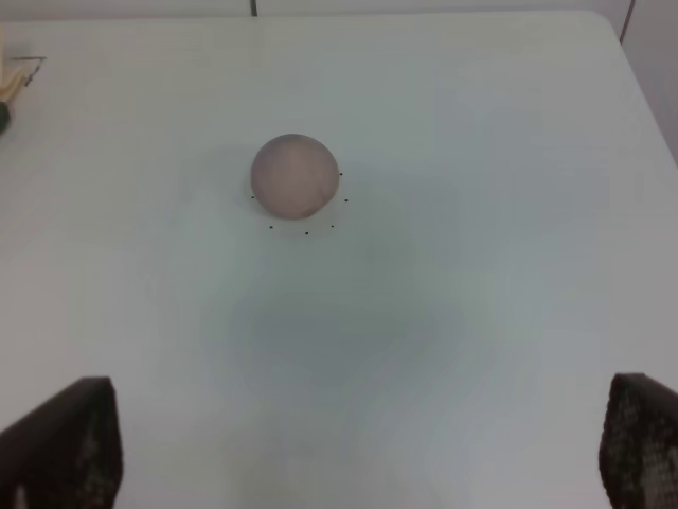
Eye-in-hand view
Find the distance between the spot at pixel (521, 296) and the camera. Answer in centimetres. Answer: about 45.6 centimetres
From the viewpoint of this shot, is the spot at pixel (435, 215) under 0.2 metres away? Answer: no
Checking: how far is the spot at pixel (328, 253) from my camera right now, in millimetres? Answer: about 482 millimetres
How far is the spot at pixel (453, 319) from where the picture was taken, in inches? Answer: about 17.4 inches
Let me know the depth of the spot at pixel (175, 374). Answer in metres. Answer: about 0.414 metres
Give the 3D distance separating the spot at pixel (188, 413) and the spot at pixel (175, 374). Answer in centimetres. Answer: about 3.0 centimetres
